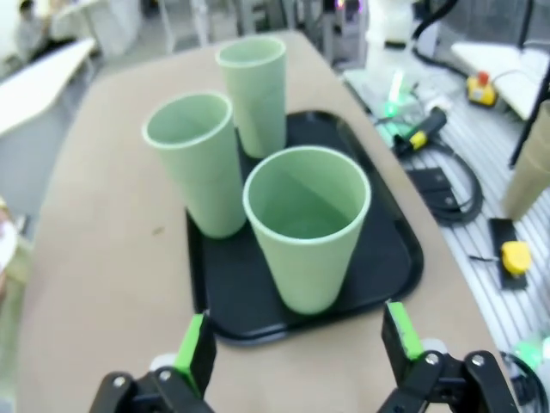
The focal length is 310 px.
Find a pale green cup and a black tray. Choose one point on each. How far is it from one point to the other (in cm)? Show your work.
Pale green cup: pixel (306, 195), depth ≈ 27.1 cm
Black tray: pixel (234, 287), depth ≈ 34.3 cm
Difference in the image plane ≈ 12.3 cm
Depth difference = 34.3 - 27.1 = 7.2 cm
Straight-line distance = sqrt(difference in the image plane^2 + depth difference^2) = sqrt(12.3^2 + 7.2^2) = 14.3 cm
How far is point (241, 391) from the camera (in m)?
0.274
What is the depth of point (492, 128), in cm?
68.0
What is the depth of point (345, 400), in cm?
25.9
